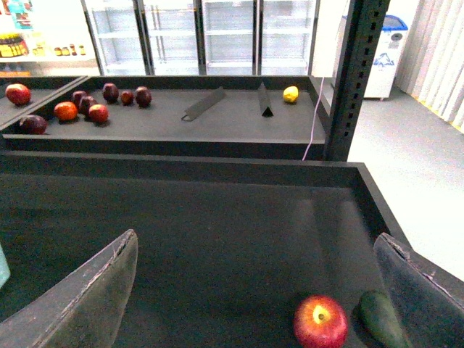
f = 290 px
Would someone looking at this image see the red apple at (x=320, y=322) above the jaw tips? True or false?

False

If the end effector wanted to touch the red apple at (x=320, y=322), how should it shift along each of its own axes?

12.0 centimeters right, 32.3 centimeters down, 18.1 centimeters forward

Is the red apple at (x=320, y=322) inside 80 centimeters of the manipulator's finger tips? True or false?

True

